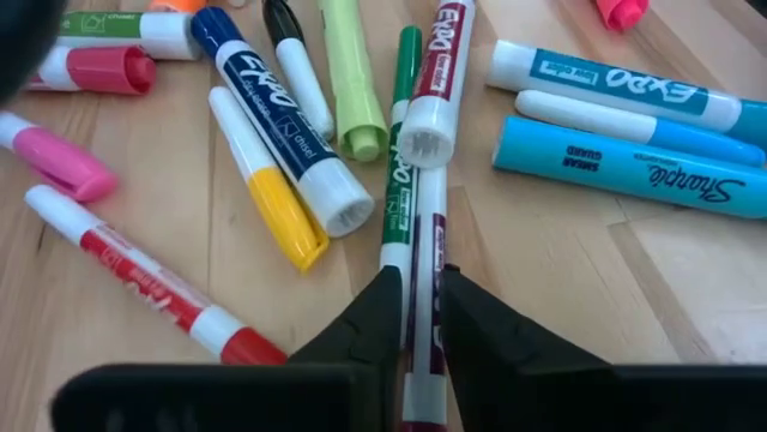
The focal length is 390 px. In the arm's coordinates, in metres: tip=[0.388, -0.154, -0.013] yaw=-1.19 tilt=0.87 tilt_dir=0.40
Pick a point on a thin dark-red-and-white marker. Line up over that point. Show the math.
Thin dark-red-and-white marker: at (422, 228)
Where the gripper would land: (421, 287)
Offset right in the picture ~ 0.000 m
Offset up in the picture ~ 0.011 m
Picture right, in the arm's axes = (cos(yaw), sin(yaw)) = (cos(-1.19), sin(-1.19)) = (0.372, -0.928)
Picture up, in the arm's axes = (-sin(yaw), cos(yaw)) = (0.928, 0.372)
Move = offset right * picture right + offset up * picture up = 0.000 * (0.372, -0.928) + 0.011 * (0.928, 0.372) = (0.010, 0.004) m
Target = tip + move = (0.388, -0.154) + (0.010, 0.004) = (0.398, -0.150) m
Distance to move = sqrt(0.010**2 + 0.004**2) = 0.011 m
Lined up before moving (within 0.02 m)? 0.011 < 0.02, so yes
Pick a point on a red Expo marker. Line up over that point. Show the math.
Red Expo marker: at (438, 72)
Where the gripper would land: (421, 287)
Offset right in the picture ~ 0.005 m
Offset up in the picture ~ 0.054 m
Picture right, in the arm's axes = (cos(yaw), sin(yaw)) = (cos(-1.19), sin(-1.19)) = (0.372, -0.928)
Picture up, in the arm's axes = (-sin(yaw), cos(yaw)) = (0.928, 0.372)
Move = offset right * picture right + offset up * picture up = 0.005 * (0.372, -0.928) + 0.054 * (0.928, 0.372) = (0.052, 0.015) m
Target = tip + move = (0.388, -0.154) + (0.052, 0.015) = (0.440, -0.139) m
Distance to move = sqrt(0.052**2 + 0.015**2) = 0.054 m
Lined up before moving (within 0.02 m)? 0.054 >= 0.02, so no
